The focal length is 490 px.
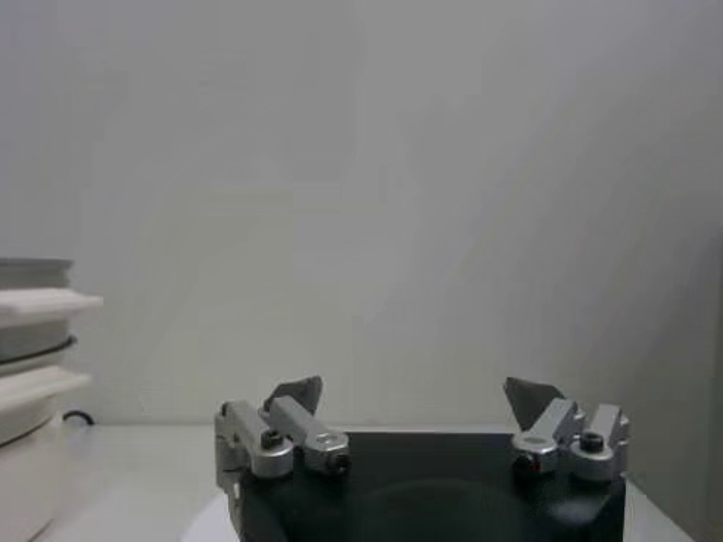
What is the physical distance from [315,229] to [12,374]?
0.373 metres

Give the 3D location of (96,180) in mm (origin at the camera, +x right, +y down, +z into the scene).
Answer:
(-360, -123, 688)

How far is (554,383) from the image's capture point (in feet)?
2.051

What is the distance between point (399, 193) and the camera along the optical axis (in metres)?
0.636

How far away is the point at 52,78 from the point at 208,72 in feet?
0.716

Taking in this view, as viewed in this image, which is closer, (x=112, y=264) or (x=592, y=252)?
(x=592, y=252)

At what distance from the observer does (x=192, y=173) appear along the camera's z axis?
0.669 m

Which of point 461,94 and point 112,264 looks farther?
point 112,264

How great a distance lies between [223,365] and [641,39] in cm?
69.3

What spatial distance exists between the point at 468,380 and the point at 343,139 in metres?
0.357

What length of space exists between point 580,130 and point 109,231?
2.108ft

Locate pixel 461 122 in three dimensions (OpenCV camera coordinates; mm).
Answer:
(130, -191, 627)

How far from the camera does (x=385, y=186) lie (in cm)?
63.8

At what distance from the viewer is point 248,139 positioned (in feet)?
2.157

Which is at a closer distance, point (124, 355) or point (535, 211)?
point (535, 211)

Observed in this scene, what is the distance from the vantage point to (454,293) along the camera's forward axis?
24.93 inches

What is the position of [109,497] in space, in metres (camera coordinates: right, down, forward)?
(-0.227, 0.205, 0.452)

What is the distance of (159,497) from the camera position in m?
0.449

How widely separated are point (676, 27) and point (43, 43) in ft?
2.755

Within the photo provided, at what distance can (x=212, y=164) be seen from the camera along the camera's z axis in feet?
2.179

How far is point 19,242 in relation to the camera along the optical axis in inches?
27.49
